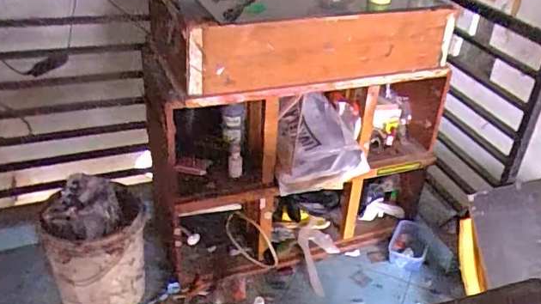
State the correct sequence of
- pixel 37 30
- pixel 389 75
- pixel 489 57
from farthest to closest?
pixel 489 57 → pixel 37 30 → pixel 389 75

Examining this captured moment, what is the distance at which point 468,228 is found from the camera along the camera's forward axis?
163.1 centimetres

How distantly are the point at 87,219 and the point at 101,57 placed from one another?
0.611 m

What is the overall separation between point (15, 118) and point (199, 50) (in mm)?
1065

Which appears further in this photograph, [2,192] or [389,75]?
[2,192]

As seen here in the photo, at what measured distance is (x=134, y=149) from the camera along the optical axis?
6.619ft

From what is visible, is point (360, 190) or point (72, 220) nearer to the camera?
point (72, 220)

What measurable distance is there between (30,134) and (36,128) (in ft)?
0.120

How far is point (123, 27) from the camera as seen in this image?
1817mm

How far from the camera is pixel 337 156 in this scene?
1712mm

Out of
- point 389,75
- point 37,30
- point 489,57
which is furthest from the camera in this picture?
point 489,57

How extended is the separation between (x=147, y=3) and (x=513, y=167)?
127.2 centimetres

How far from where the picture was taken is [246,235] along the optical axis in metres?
1.880

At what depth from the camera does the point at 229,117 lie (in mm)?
1663

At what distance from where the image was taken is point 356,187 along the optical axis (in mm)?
1839

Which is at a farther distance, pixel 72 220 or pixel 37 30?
pixel 37 30

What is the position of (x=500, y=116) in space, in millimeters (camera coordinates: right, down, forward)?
(833, -129, 1837)

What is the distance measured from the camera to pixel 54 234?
157.8 centimetres

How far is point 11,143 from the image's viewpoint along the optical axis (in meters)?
2.079

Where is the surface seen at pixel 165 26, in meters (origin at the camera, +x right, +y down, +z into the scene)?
(-0.314, -0.379, 1.590)

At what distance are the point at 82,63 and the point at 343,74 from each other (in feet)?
3.318

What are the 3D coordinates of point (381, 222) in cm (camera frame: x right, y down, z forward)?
(44.2, 28.1, 204.5)

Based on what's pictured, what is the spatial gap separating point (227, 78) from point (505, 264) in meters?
1.101
